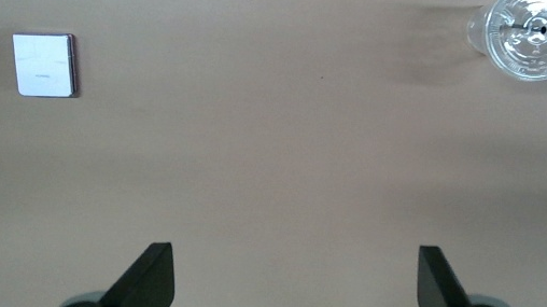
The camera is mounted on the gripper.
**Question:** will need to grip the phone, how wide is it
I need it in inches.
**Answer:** 3.2 inches.

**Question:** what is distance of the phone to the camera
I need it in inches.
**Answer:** 22.2 inches.

